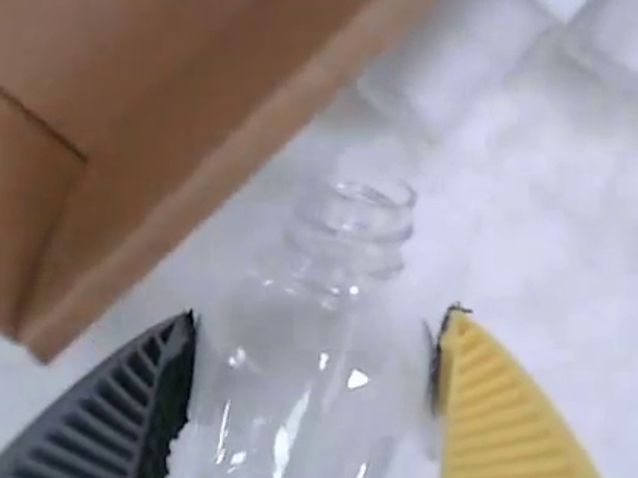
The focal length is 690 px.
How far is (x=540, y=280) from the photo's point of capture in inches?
5.61

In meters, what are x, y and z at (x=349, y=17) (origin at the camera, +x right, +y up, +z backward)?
(0.003, 0.022, -0.068)

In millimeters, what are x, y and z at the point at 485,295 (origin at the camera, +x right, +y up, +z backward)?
(33, -11, -143)

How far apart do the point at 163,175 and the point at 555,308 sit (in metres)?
0.10

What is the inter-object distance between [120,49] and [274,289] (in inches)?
2.00

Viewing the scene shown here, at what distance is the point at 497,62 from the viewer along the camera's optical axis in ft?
0.35

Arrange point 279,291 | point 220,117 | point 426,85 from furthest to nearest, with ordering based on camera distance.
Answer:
point 279,291 > point 426,85 > point 220,117

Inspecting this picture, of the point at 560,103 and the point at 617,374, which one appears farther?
the point at 617,374

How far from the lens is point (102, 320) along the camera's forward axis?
137 millimetres

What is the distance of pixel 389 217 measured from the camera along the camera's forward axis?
13.2 centimetres

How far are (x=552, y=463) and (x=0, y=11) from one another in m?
0.10

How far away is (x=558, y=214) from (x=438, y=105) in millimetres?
43

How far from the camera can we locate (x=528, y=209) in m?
0.14

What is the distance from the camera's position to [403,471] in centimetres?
15.9

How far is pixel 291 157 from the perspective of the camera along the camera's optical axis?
125mm

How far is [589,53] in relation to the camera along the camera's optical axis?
12.2cm

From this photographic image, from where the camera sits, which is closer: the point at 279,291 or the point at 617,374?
the point at 279,291

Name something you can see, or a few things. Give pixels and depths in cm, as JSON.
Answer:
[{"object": "box", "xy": [8, 45], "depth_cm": 10.8}]
